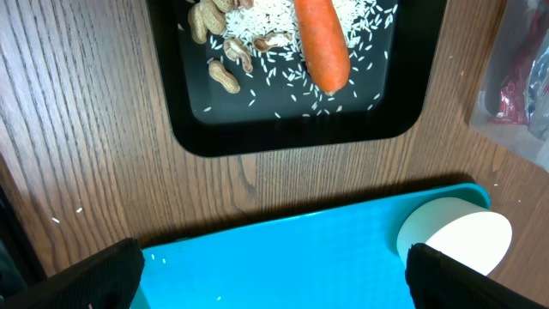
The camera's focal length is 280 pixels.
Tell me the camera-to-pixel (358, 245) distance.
32.6 cm
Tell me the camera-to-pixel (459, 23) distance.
23.1 cm
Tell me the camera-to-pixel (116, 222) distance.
25.3 cm
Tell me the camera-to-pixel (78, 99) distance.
20.2 cm
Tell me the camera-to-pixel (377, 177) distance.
28.8 cm
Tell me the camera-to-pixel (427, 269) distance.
8.3 cm
